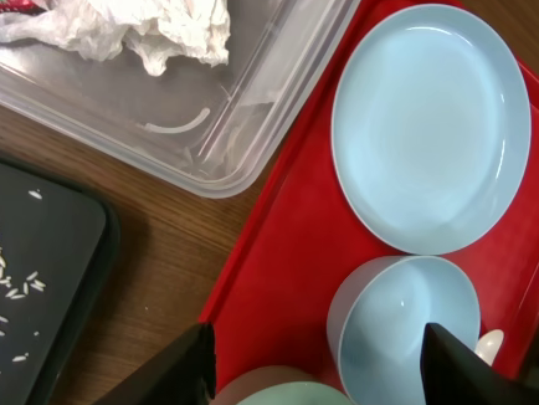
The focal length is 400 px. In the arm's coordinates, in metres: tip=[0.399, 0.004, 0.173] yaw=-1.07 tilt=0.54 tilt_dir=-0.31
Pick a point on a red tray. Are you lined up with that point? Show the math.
Red tray: pixel (304, 244)
Where the gripper would land: (208, 227)
Gap right in the picture ≈ 0.067 m
Gap up in the picture ≈ -0.015 m
Picture right, in the arm's axes = (cos(yaw), sin(yaw)) = (cos(-1.07), sin(-1.07)) = (0.480, -0.877)
Picture up, in the arm's axes = (-sin(yaw), cos(yaw)) = (0.877, 0.480)
Move = gap right · picture right + gap up · picture up = 0.067 · (0.480, -0.877) + (-0.015) · (0.877, 0.480) = (0.019, -0.066) m
New position = tip + move = (0.399, 0.004) + (0.019, -0.066) = (0.418, -0.062) m
Length of the move = √(0.019² + (-0.066)²) = 0.069 m
Lined up (within 0.02 m)? 0.069 ≥ 0.02, so no
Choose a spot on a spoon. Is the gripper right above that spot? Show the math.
Spoon: pixel (489, 342)
Where the gripper would land: (208, 227)
Gap right in the picture ≈ 0.241 m
Gap up in the picture ≈ -0.116 m
Picture right, in the arm's axes = (cos(yaw), sin(yaw)) = (cos(-1.07), sin(-1.07)) = (0.480, -0.877)
Picture up, in the arm's axes = (-sin(yaw), cos(yaw)) = (0.877, 0.480)
Move = gap right · picture right + gap up · picture up = 0.241 · (0.480, -0.877) + (-0.116) · (0.877, 0.480) = (0.014, -0.267) m
New position = tip + move = (0.399, 0.004) + (0.014, -0.267) = (0.413, -0.263) m
Length of the move = √(0.014² + (-0.267)²) = 0.267 m
Lined up (within 0.02 m)? 0.267 ≥ 0.02, so no
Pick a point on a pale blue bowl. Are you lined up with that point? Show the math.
Pale blue bowl: pixel (432, 114)
Where the gripper would land: (208, 227)
Gap right in the picture ≈ 0.172 m
Gap up in the picture ≈ 0.080 m
Picture right, in the arm's axes = (cos(yaw), sin(yaw)) = (cos(-1.07), sin(-1.07)) = (0.480, -0.877)
Picture up, in the arm's axes = (-sin(yaw), cos(yaw)) = (0.877, 0.480)
Move = gap right · picture right + gap up · picture up = 0.172 · (0.480, -0.877) + 0.080 · (0.877, 0.480) = (0.153, -0.112) m
New position = tip + move = (0.399, 0.004) + (0.153, -0.112) = (0.552, -0.108) m
Length of the move = √(0.153² + (-0.112)²) = 0.190 m
Lined up (within 0.02 m)? 0.190 ≥ 0.02, so no
